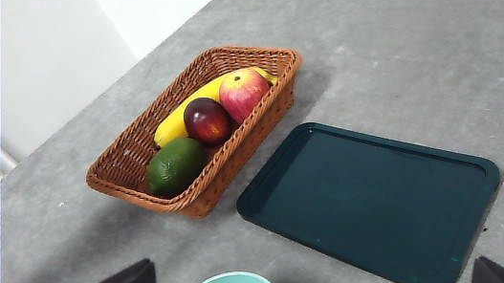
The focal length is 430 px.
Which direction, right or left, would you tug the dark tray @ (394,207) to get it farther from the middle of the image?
right
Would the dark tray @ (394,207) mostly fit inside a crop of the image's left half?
no
